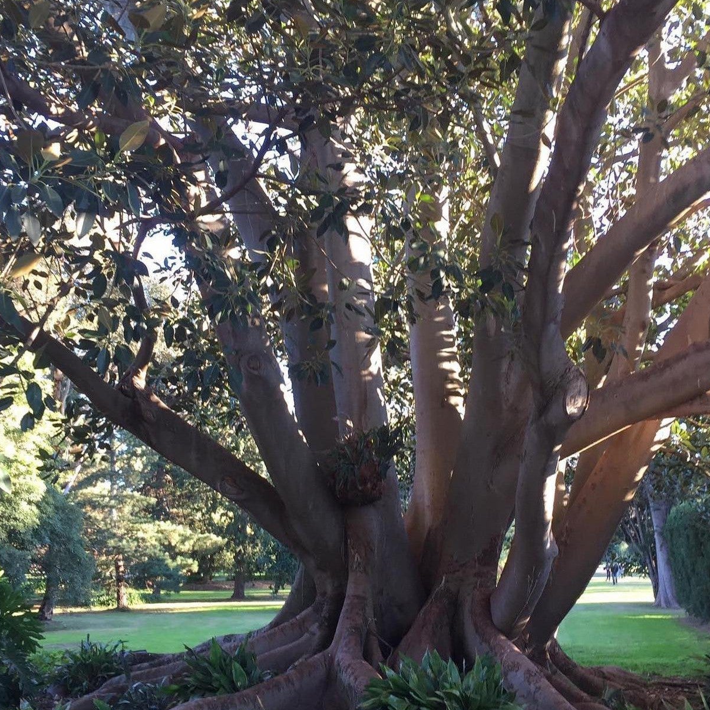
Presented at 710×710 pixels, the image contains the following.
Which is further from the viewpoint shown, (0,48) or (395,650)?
(395,650)

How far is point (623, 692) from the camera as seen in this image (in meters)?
7.84

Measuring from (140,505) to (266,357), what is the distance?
21.4 metres

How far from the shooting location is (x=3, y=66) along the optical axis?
6499mm

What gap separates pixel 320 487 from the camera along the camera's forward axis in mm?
7798

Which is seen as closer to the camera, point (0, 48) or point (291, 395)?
point (0, 48)

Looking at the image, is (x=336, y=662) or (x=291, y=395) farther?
(x=291, y=395)

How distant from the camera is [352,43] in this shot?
18.5 ft

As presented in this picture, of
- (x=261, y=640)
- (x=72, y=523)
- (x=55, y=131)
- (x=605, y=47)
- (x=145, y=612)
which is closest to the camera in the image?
(x=605, y=47)

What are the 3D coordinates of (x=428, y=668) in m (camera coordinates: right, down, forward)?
(0.57, 2.41, 6.51)

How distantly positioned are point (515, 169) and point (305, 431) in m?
3.79

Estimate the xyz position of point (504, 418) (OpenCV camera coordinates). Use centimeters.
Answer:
(131, 55, 742)

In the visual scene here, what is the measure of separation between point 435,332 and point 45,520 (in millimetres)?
13291

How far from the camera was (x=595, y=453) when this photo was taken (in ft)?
29.5

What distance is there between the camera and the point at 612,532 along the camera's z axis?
8.26 meters

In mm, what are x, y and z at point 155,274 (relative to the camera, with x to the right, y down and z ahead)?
(-2566, -1039, 11070)

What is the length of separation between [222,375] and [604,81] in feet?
16.6

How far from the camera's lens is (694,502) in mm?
14104

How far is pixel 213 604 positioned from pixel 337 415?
2167cm

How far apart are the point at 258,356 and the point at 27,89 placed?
2.68 metres

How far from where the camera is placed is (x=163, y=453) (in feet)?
25.4

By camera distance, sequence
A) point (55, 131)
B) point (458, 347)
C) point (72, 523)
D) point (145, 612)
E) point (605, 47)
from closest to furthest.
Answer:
point (605, 47) < point (55, 131) < point (458, 347) < point (72, 523) < point (145, 612)

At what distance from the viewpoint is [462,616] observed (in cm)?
784
